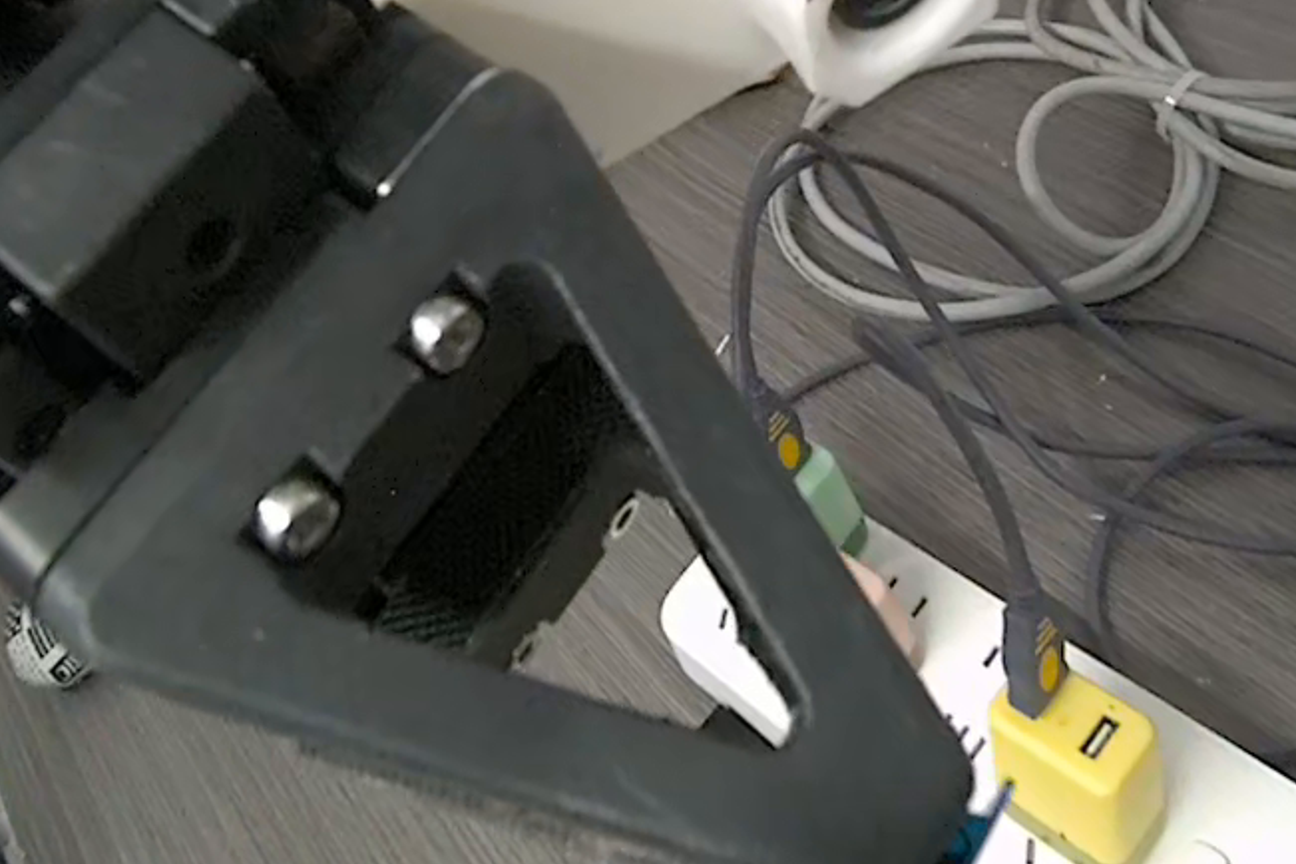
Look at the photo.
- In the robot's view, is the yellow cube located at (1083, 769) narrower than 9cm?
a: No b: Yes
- b
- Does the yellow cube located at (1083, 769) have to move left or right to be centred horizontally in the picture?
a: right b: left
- b
